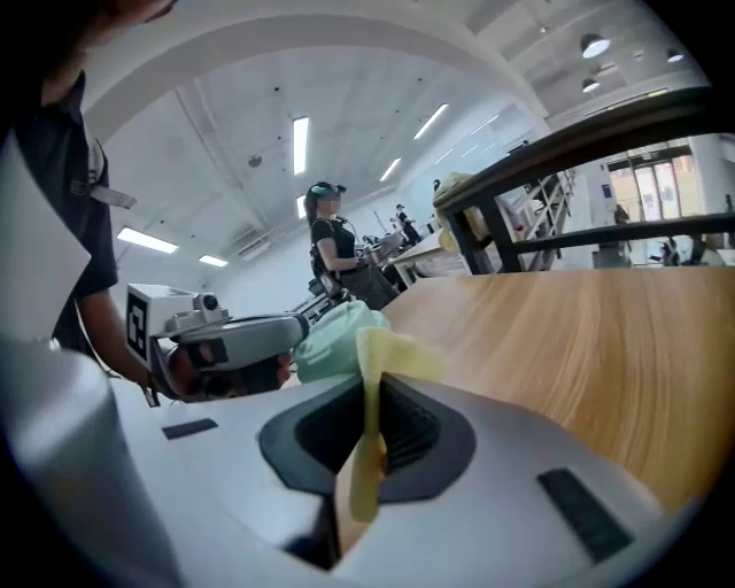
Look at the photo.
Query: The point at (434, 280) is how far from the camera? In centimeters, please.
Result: 62.3
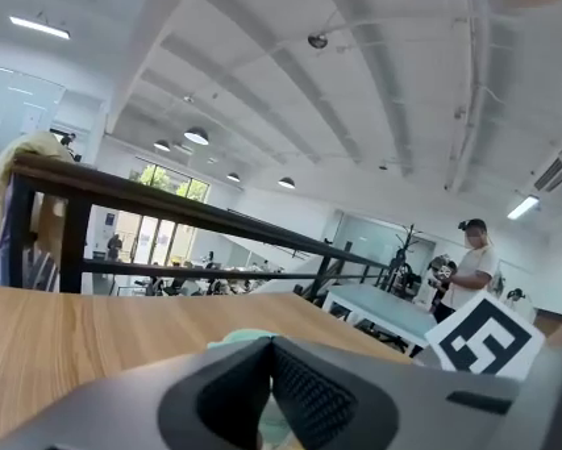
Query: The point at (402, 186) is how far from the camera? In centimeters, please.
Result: 512.1
